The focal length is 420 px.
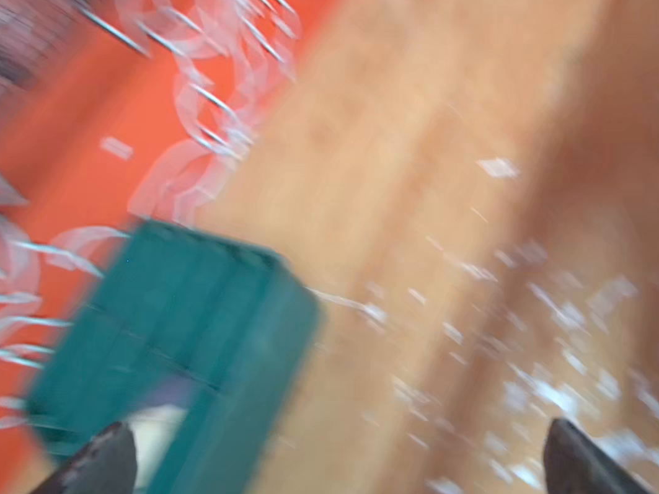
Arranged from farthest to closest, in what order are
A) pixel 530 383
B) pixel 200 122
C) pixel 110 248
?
1. pixel 200 122
2. pixel 110 248
3. pixel 530 383

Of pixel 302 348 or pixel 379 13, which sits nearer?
pixel 302 348

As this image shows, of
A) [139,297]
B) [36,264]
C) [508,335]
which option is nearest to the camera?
[508,335]

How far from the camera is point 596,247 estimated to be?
314 mm

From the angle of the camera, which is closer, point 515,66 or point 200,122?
point 515,66

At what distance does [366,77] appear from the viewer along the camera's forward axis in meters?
0.57

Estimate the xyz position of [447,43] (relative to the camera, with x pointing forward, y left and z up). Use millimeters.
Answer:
(512, -151, 245)

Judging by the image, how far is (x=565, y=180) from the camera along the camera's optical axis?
349mm

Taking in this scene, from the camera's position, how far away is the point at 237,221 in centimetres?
57.6

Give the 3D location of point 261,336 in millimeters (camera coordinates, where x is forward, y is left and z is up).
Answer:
(346, 54, -66)

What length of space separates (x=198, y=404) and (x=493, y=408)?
0.24 m

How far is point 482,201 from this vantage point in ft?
1.26

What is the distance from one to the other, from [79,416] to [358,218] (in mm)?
351

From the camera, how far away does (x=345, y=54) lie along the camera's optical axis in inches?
24.80

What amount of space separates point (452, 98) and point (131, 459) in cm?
45.7

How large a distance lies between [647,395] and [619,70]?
0.879 feet

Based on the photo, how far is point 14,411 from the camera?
0.57 metres

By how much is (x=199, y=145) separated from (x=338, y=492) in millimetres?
496

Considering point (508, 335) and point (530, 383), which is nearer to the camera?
point (530, 383)

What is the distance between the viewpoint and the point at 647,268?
0.29 metres

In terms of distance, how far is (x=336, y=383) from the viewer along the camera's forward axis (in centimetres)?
38.2

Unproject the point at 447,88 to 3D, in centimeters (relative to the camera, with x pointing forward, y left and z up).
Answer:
(47.5, -13.9, 17.6)

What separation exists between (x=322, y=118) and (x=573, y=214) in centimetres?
35.5
